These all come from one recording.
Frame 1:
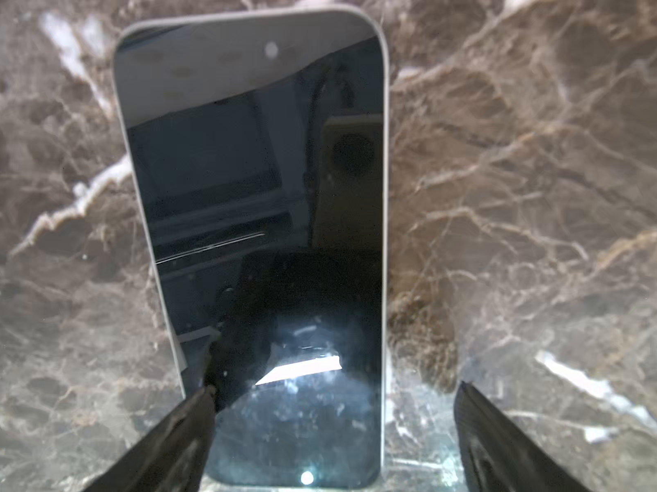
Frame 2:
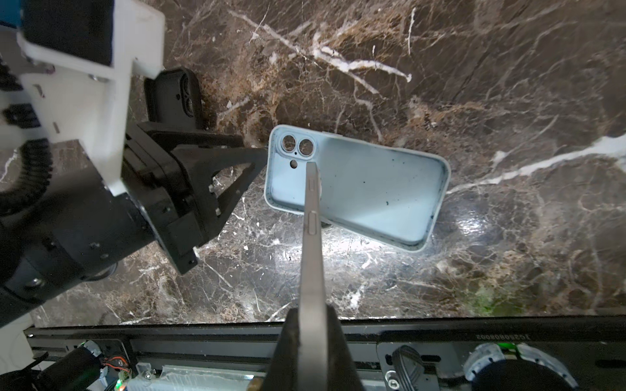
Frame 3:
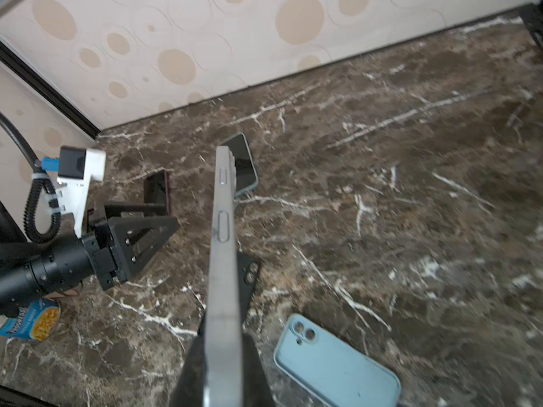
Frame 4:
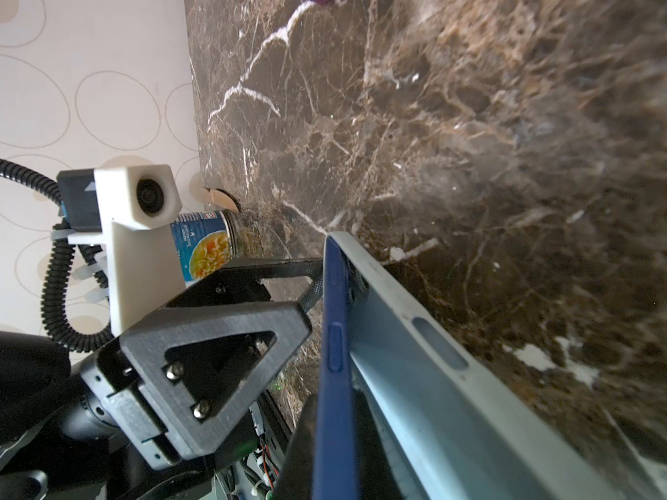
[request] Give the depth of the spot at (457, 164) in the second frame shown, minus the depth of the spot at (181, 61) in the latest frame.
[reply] -296 millimeters.
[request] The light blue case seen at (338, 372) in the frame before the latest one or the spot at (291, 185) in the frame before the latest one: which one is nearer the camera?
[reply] The light blue case seen at (338, 372) in the frame before the latest one.
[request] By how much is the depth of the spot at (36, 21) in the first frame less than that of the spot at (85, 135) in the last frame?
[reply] 344 millimeters.
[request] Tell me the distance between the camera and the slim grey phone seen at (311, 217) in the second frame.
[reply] Approximately 109 millimeters.
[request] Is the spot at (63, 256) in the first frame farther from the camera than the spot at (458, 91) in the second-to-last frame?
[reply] Nope.
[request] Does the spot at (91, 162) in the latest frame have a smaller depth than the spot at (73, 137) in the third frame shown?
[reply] Yep.
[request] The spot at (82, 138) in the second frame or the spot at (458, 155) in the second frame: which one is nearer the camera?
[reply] The spot at (82, 138) in the second frame.
